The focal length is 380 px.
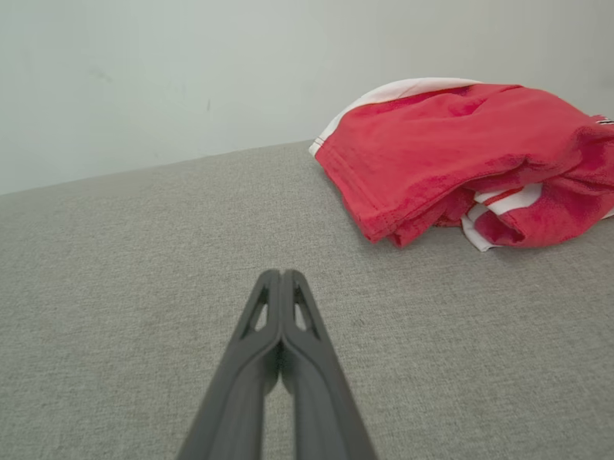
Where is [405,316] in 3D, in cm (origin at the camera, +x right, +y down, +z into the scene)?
(5.1, 4.6, 20.2)

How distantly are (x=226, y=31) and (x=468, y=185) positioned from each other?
0.47m

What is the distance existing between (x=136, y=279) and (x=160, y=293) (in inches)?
1.00

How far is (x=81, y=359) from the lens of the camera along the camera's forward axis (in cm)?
19.5

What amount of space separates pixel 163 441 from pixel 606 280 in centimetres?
24.4

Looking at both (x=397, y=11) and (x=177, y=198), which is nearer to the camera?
(x=177, y=198)

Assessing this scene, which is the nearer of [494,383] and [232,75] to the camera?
[494,383]

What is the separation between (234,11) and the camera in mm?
532

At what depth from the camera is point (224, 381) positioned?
0.07 m

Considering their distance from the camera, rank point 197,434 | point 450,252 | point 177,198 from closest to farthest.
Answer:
point 197,434
point 450,252
point 177,198

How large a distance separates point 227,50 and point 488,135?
463 millimetres

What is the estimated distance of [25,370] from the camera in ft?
0.63

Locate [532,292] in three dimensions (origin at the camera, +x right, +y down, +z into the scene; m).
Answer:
(0.122, 0.034, 0.211)

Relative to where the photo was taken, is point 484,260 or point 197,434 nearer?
point 197,434

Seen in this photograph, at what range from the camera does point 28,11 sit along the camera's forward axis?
1.610ft

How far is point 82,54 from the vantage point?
53.4cm

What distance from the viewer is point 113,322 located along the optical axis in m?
0.21

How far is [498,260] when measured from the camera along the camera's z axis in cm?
23.0

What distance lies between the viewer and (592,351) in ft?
0.60

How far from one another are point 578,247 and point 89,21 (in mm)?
632

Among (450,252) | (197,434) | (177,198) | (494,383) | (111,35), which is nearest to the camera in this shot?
(197,434)

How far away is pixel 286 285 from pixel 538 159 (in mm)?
169

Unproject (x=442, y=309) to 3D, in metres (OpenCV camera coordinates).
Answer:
(0.071, 0.043, 0.205)
